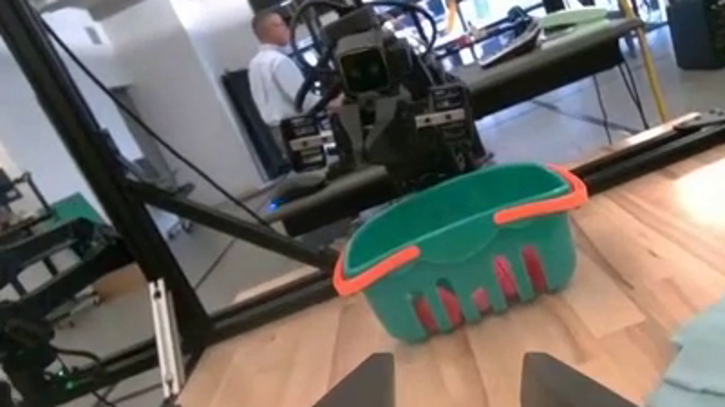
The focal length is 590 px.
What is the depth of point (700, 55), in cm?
414.9
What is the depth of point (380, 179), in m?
1.08
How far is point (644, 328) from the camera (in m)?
0.44
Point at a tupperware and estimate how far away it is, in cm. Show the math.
Position in the image: (470, 239)
Edge pixels: (344, 294), (573, 209)
Apparent span = √((573 − 344)² + (294 − 209)²) = 244 px
Actual span ≈ 20.8 cm
Distance = focal length × actual span ÷ apparent span = 590 × 20.8 ÷ 244 = 50.3 cm
